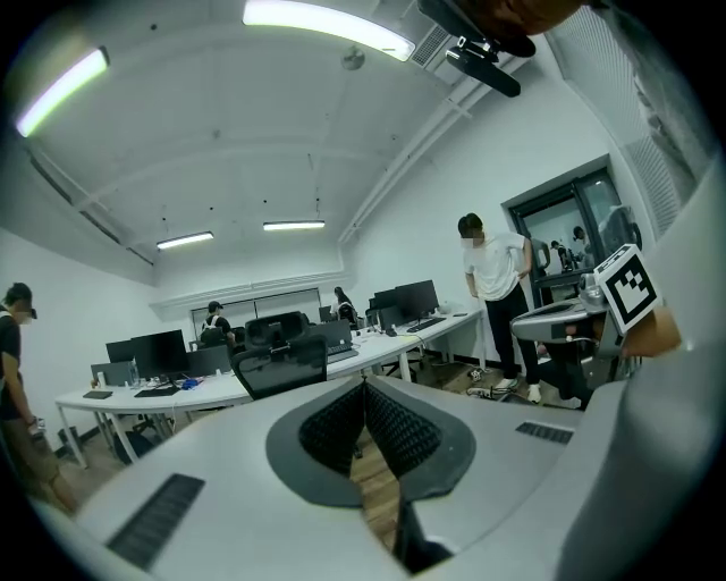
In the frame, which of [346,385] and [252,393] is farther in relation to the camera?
[252,393]

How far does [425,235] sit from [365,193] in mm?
1957

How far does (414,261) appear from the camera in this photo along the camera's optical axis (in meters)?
2.735

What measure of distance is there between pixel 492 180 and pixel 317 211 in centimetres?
357.3

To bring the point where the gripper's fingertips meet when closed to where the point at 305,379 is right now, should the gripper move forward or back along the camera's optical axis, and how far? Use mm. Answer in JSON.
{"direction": "forward", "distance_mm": 801}

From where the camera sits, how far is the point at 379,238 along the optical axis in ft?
11.513

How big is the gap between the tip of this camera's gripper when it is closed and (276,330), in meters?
0.773

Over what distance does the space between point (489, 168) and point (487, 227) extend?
680mm

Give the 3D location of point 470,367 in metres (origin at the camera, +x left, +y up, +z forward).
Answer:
(-1.442, -1.001, 1.961)

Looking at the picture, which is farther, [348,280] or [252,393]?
[348,280]

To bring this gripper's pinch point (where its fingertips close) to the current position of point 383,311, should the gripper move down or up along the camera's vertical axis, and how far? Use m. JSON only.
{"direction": "down", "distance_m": 0.166}

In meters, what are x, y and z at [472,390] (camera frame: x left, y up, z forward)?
(-1.071, -0.960, 1.361)

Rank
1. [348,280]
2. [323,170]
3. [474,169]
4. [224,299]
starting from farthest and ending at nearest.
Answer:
[348,280] → [224,299] → [323,170] → [474,169]

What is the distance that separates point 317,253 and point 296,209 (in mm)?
1311

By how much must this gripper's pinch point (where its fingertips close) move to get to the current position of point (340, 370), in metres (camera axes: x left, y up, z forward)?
(0.148, -0.467, 0.965)

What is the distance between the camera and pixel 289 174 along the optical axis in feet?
8.185

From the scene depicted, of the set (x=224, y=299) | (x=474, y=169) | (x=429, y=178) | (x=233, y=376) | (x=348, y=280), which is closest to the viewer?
(x=233, y=376)

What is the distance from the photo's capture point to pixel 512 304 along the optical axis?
1.216 meters

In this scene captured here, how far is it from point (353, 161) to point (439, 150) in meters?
1.434

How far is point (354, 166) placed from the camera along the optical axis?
8.718 feet

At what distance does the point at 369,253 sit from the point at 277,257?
234.7 centimetres

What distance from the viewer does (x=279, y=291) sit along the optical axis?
4.178m

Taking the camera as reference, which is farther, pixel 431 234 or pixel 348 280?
pixel 348 280

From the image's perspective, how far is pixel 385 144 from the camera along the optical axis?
2214mm

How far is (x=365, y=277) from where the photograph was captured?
4243mm

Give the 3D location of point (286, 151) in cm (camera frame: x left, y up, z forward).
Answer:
(107.8, 201.4, 192.8)

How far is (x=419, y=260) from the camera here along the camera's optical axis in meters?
2.640
